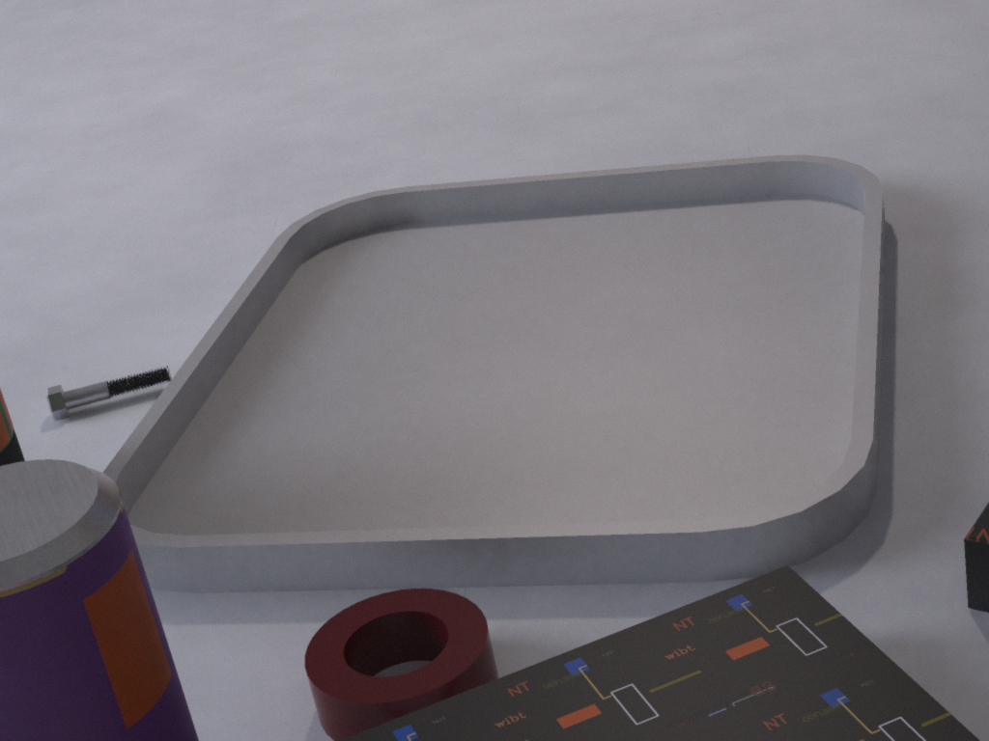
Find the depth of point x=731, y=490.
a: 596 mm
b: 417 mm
a

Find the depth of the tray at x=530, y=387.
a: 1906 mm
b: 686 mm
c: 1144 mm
b

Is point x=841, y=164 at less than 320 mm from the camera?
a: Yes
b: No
b

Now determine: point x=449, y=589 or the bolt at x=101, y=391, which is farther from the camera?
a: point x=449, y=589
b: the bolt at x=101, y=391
b

